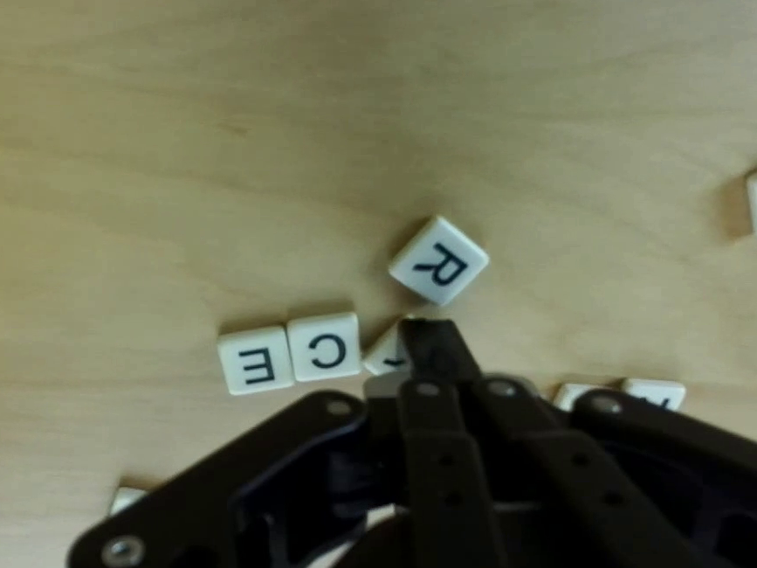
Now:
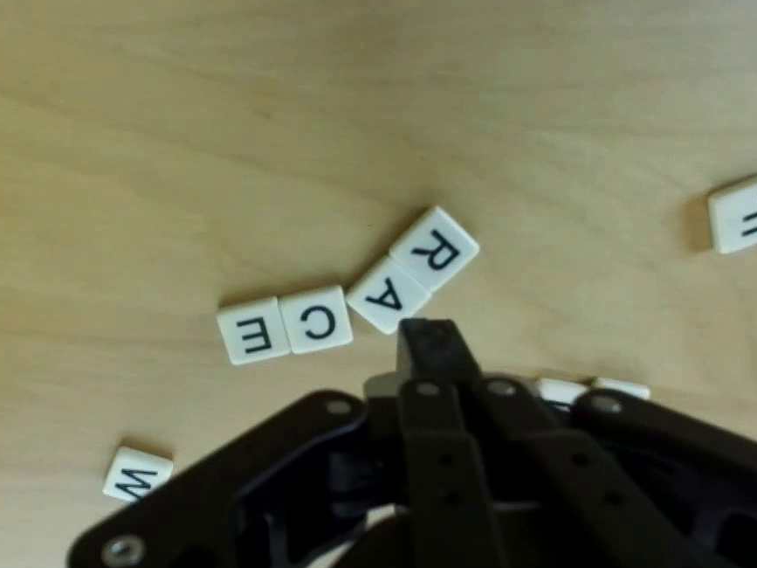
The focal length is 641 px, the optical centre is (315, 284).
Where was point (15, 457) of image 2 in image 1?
[10, 505]
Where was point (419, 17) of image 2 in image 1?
[405, 5]
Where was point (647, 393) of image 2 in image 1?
[681, 391]
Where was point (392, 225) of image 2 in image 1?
[391, 241]
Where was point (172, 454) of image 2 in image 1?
hidden
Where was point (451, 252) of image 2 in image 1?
[458, 265]
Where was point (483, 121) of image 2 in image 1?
[486, 117]
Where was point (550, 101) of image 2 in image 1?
[562, 88]
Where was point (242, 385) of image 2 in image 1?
[242, 416]
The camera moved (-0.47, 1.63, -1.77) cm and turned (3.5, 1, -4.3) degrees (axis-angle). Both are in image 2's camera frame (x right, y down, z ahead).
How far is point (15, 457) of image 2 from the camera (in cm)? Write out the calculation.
Match in image 1: (10, 505)
Lens distortion: small
Corrected for the turn = (10, 505) rotated by (-3.5, -1, 4.3) degrees = (-29, 527)
Parallax in y = 527 − 457 = 70 px
Pixels from centre = 527 − 284 = 243 px
Depth = (focal length × move down − pixels from centre × move ahead) / parallax = (641 × 1.63 − 243 × (-1.77)) / 70 = (1044.83 − (-430.11)) / 70 = 1474.94 / 70 = 21.1 cm
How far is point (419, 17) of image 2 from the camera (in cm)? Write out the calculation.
Match in image 1: (405, 5)
Lens distortion: small
Corrected for the turn = (405, 5) rotated by (-3.5, -1, 4.3) degrees = (410, 58)
Parallax in y = 58 − 17 = 41 px
Pixels from centre = 58 − 284 = -226 px
Depth = (focal length × move down − pixels from centre × move ahead) / parallax = (641 × 1.63 − (-226) × (-1.77)) / 41 = (1044.83 − 400.02) / 41 = 644.81 / 41 = 15.7 cm
